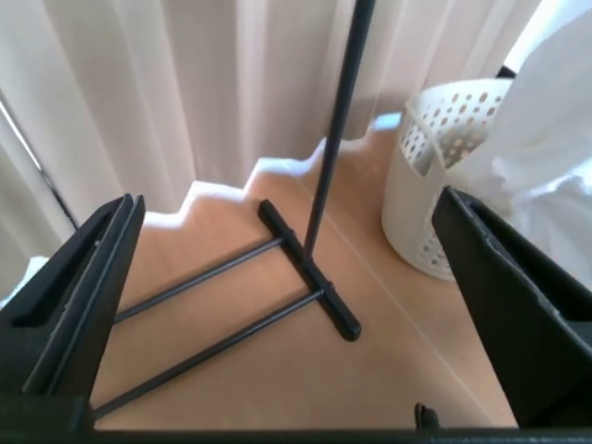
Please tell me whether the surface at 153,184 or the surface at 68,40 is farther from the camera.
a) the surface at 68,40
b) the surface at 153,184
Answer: b
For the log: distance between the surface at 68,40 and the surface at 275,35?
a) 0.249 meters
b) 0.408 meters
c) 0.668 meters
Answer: b
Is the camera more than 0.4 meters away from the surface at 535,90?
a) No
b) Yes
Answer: b
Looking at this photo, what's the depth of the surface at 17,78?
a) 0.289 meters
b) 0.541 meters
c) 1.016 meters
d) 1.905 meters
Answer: b
